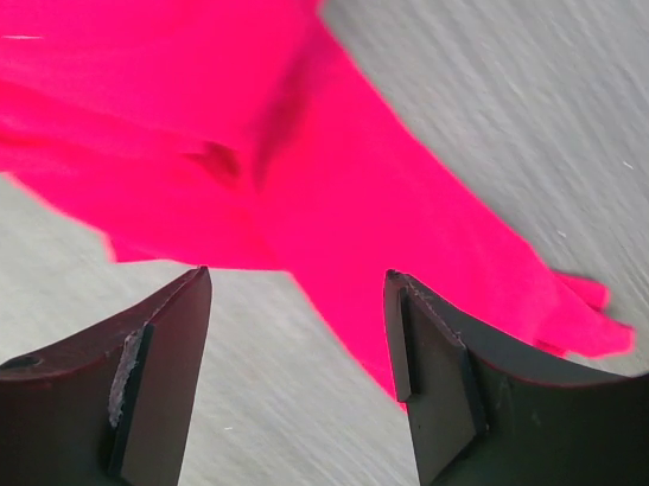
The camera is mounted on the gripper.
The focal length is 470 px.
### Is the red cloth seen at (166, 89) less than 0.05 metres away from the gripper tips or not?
Nope.

